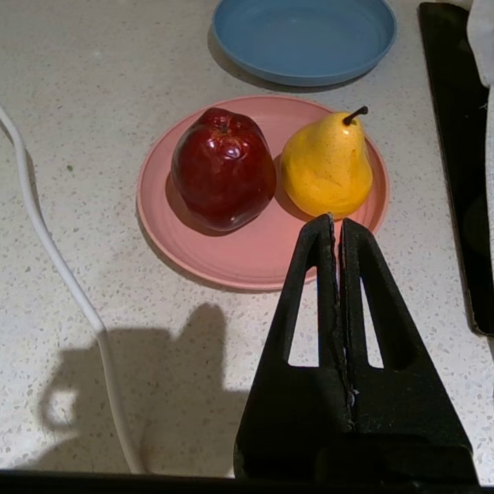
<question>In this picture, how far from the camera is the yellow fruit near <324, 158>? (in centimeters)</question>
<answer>Maybe 30.9 centimeters.</answer>
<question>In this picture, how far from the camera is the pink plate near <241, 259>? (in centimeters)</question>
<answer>Maybe 33.8 centimeters.</answer>
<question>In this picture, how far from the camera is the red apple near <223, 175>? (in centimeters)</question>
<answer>Maybe 29.2 centimeters.</answer>
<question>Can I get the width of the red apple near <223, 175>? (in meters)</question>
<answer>roughly 0.069 meters</answer>
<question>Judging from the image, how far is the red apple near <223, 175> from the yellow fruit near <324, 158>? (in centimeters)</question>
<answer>Approximately 7.1 centimeters.</answer>
